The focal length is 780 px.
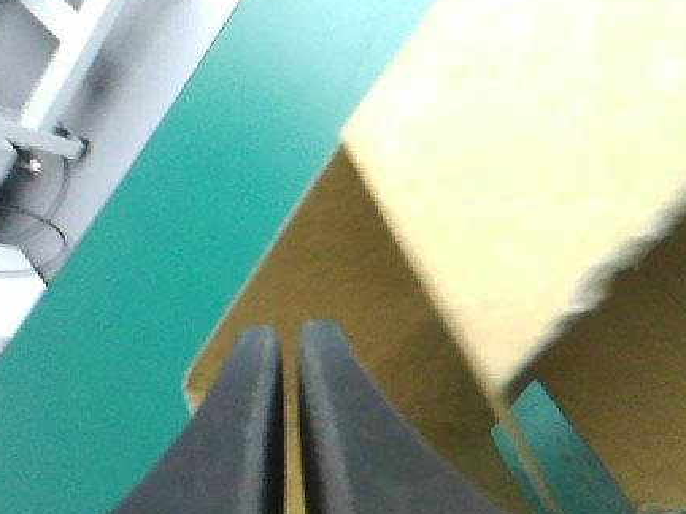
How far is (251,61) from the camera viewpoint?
0.583m

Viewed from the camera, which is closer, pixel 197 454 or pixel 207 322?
pixel 197 454

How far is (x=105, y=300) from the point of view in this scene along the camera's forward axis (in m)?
0.630

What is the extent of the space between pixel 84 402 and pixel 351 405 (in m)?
0.572

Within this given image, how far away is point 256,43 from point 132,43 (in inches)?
57.72

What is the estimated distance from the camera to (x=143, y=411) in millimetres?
580

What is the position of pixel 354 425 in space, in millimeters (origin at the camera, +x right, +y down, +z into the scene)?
(1, 18, 89)

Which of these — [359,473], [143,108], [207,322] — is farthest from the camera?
[143,108]

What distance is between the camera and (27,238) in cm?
201.0

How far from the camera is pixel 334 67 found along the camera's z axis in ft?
1.750

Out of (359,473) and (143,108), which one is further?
(143,108)

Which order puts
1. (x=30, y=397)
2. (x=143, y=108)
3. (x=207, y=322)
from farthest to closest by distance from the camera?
(x=143, y=108) → (x=30, y=397) → (x=207, y=322)

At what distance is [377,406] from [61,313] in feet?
2.034

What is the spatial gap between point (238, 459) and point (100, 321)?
578mm

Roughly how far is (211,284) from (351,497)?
1.634ft

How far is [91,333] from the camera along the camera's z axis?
63.3 centimetres

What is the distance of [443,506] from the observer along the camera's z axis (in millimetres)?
74

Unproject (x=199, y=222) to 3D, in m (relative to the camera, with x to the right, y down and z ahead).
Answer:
(-0.108, -0.025, 0.585)

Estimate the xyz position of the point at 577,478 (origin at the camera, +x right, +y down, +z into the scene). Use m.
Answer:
(0.110, 0.104, 0.401)

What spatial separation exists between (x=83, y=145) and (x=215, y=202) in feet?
4.723

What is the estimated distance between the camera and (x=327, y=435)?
0.088m

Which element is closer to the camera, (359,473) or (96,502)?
(359,473)

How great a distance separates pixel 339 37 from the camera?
1.758 ft
